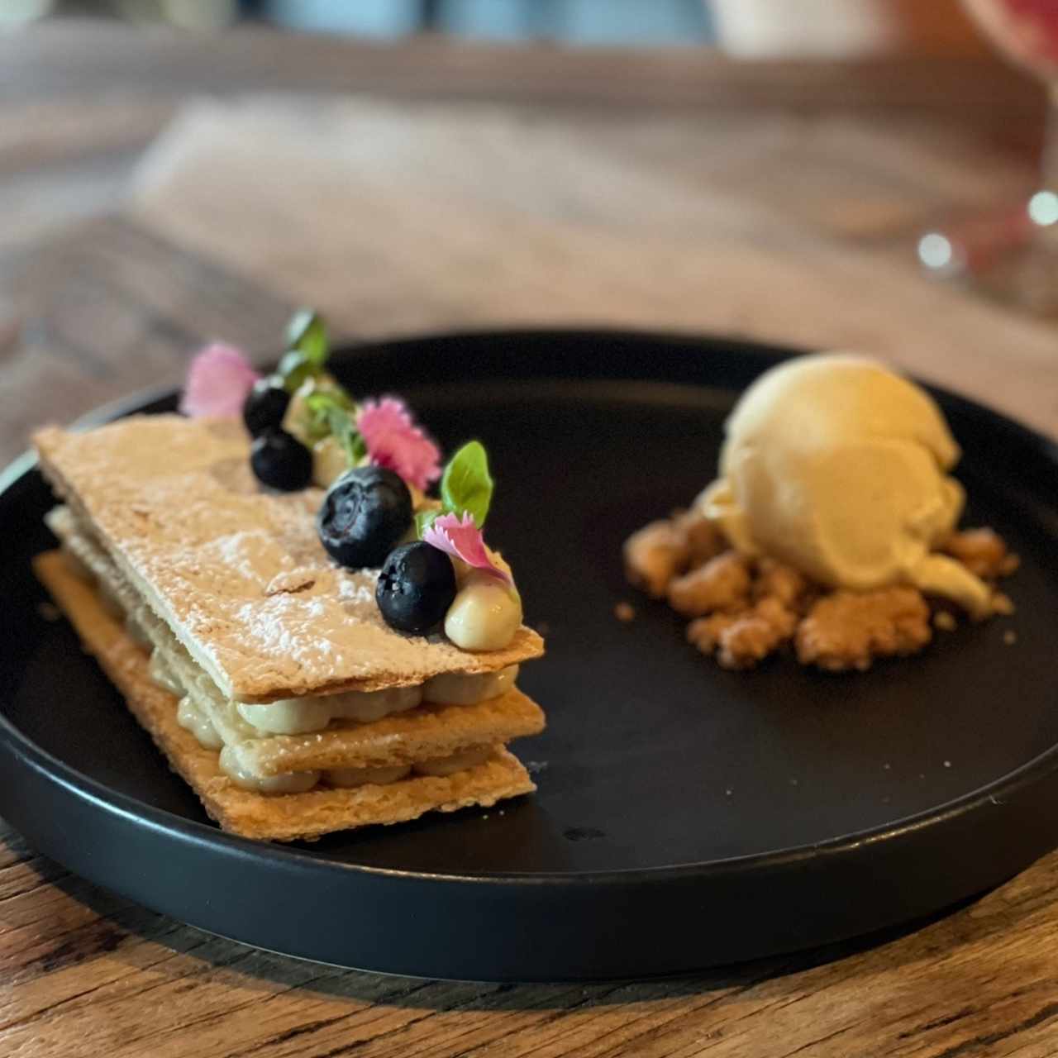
the pink edible flower petal at (397, 441) camera range: 15 inches
the blueberry at (364, 517) z distance from camera: 15 inches
the green mint leaf at (468, 483) depth estimate: 14 inches
the ice cream scoop at (843, 478) depth (from camera): 17 inches
